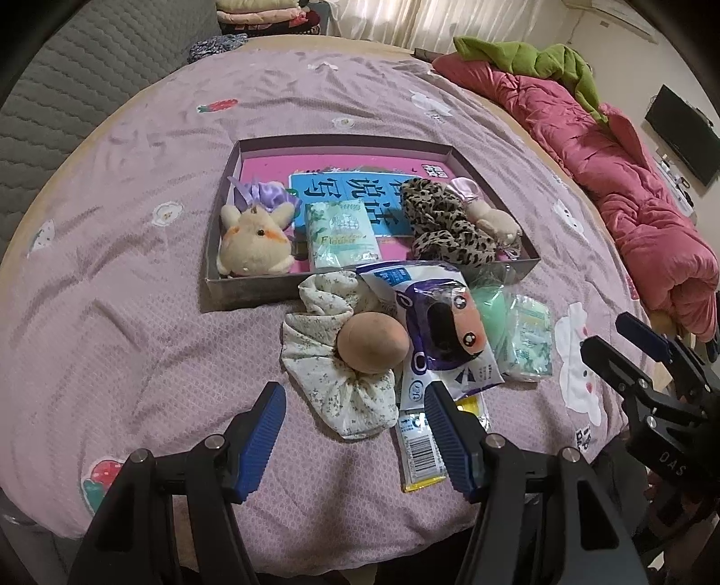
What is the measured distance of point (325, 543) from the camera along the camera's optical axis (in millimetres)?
136

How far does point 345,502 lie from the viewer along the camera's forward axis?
15.0cm

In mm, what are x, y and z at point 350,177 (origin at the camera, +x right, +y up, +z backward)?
(-8, 161, -295)

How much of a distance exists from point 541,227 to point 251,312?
1.289 feet

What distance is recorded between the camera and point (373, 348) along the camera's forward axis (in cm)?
15.9

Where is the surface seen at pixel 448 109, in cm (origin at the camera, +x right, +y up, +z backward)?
(20.8, 46.6, -47.3)

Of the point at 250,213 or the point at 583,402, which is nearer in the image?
the point at 250,213

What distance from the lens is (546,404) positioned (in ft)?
0.663

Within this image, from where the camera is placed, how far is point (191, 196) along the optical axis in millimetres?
242

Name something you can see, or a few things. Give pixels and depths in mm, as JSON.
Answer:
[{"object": "sponge", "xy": [371, 341], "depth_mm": 159}, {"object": "scrunchie", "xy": [333, 378], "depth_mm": 173}]

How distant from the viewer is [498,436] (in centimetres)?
7.5

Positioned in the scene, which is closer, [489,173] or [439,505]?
[439,505]

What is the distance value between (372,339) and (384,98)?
0.528m

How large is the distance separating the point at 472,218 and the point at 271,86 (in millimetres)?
487

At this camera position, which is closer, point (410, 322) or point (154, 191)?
point (410, 322)

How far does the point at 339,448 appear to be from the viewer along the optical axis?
167mm

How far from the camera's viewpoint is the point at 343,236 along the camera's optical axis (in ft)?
0.669

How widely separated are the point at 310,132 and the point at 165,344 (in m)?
0.340
